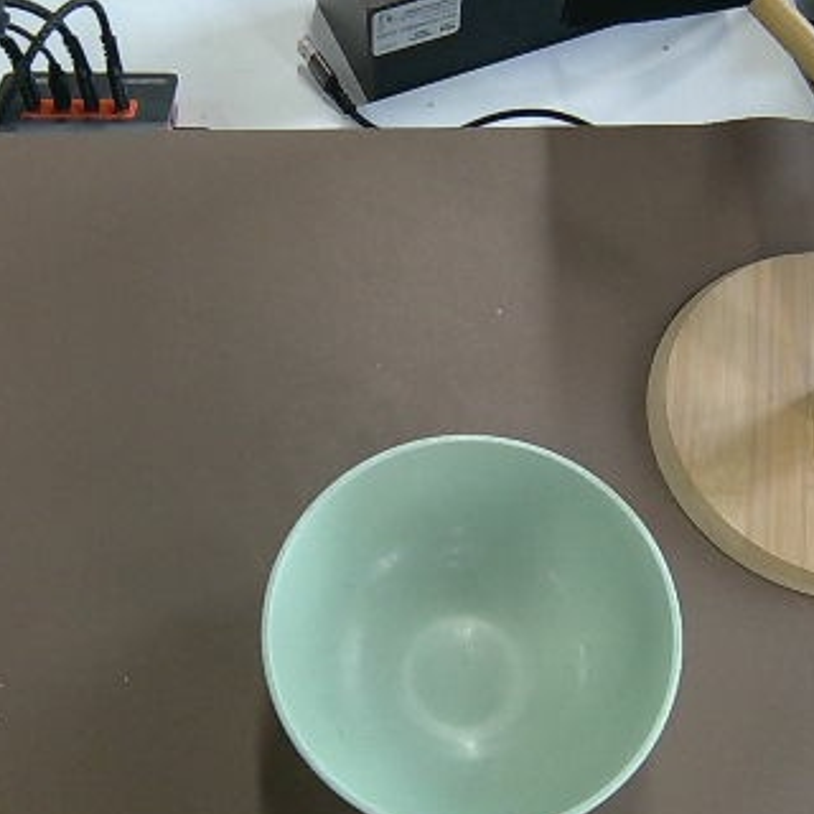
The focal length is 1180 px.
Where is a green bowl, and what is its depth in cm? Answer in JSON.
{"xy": [471, 639], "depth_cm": 41.9}
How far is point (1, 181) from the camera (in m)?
0.50
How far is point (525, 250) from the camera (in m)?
0.50
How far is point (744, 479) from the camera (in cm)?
45.1
